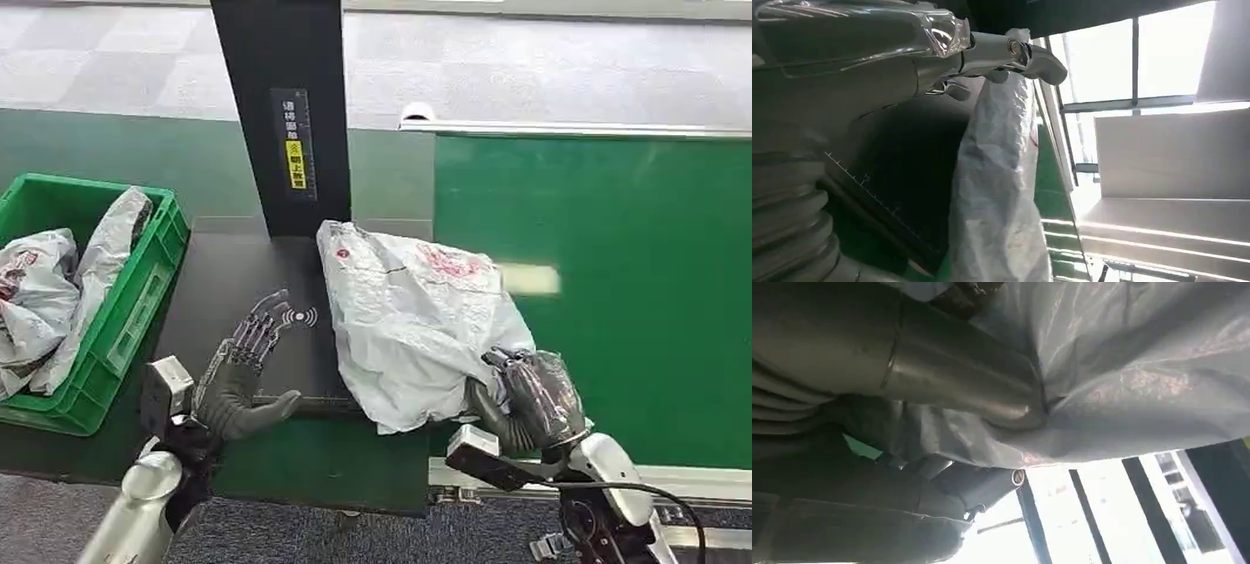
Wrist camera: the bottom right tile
1. How far is the point at x=1203, y=457 from where the picture was taken? Roughly is fine.
14 inches
2. Is the point at x=1228, y=477 more than 30 inches from where the picture was taken?
no
3. Can you tell how far the point at x=1197, y=461 is from the camera? Roughly is fine.
14 inches
4. What's the z-distance of the point at x=1228, y=490 from the camera? Roughly is fine.
13 inches
5. Has the point at x=1206, y=479 got more than 7 inches of space between it and the camera?
yes
6. What's the spatial distance between the point at x=1228, y=490 and the point at x=1203, y=457? Roughly is fine.
2 inches
